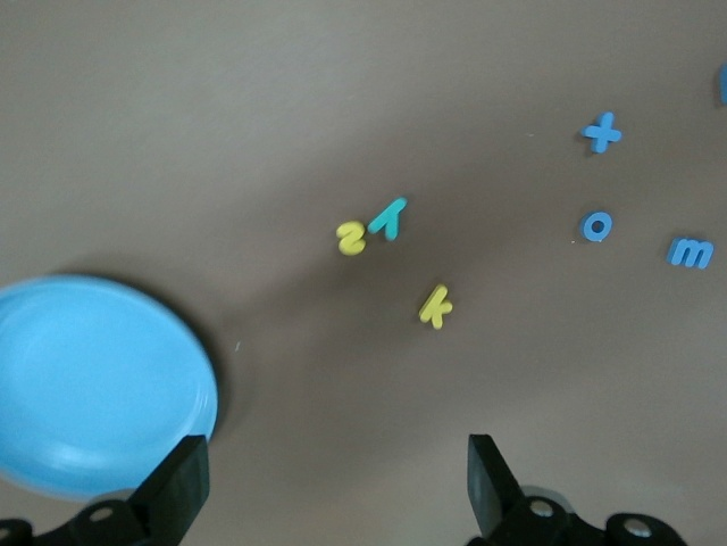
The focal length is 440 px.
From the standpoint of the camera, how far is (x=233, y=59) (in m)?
0.300

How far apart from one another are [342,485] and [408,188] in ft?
0.946

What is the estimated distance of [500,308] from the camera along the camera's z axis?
383mm

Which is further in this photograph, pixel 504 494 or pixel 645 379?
pixel 645 379

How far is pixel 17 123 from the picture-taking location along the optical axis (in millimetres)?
299

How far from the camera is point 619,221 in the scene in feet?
1.208

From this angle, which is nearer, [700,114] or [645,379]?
[700,114]

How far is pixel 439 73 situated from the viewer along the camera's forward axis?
317mm

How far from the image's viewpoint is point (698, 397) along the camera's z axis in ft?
1.440

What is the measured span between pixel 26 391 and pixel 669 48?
1.862 ft

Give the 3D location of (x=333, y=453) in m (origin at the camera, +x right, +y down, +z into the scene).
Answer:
(-0.032, 0.164, 0.412)

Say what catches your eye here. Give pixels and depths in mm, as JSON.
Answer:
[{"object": "blue plate", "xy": [92, 387], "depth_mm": 358}]

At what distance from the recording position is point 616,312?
15.61 inches

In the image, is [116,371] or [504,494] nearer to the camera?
[504,494]

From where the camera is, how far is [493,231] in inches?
14.14

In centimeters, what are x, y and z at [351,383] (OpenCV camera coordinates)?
(-1.4, 9.4, 39.0)

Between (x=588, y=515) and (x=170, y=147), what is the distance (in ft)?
1.785

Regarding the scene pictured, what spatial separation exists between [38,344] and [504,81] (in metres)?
0.410
